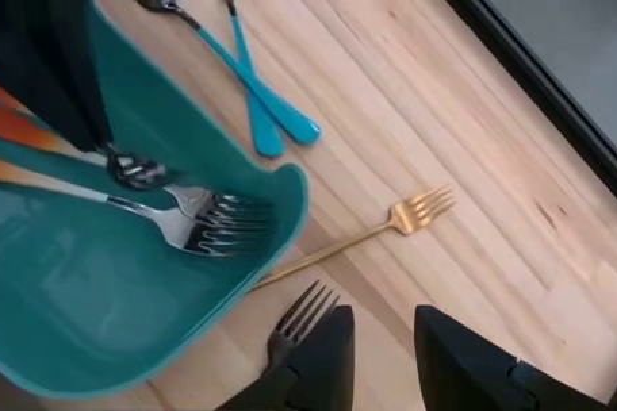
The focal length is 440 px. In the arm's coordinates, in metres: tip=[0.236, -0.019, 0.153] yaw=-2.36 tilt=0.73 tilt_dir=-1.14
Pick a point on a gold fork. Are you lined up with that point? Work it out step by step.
Gold fork: at (416, 210)
Going straight down, the gripper lands at: (282, 361)
Error right in the image ≈ 0.094 m
Error up in the image ≈ 0.111 m
Image right, in the arm's axes = (cos(yaw), sin(yaw)) = (cos(-2.36), sin(-2.36)) = (-0.710, -0.704)
Image up, in the arm's axes = (-sin(yaw), cos(yaw)) = (0.704, -0.710)
Move = error right × image right + error up × image up = 0.094 × (-0.710, -0.704) + 0.111 × (0.704, -0.710) = (0.011, -0.145) m
Goal = tip + move = (0.236, -0.019) + (0.011, -0.145) = (0.247, -0.164) m
Distance to move = √(0.011² + (-0.145)²) = 0.145 m
Lined up (within 0.02 m)? 0.145 ≥ 0.02, so no
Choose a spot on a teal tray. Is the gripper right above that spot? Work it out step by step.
Teal tray: at (58, 285)
Going straight down, the gripper lands at: (282, 361)
Error right in the image ≈ -0.124 m
Error up in the image ≈ 0.036 m
Image right, in the arm's axes = (cos(yaw), sin(yaw)) = (cos(-2.36), sin(-2.36)) = (-0.710, -0.704)
Image up, in the arm's axes = (-sin(yaw), cos(yaw)) = (0.704, -0.710)
Move = error right × image right + error up × image up = -0.124 × (-0.710, -0.704) + 0.036 × (0.704, -0.710) = (0.113, 0.062) m
Goal = tip + move = (0.236, -0.019) + (0.113, 0.062) = (0.349, 0.043) m
Distance to move = √(0.113² + 0.062²) = 0.129 m
Lined up (within 0.02 m)? 0.129 ≥ 0.02, so no
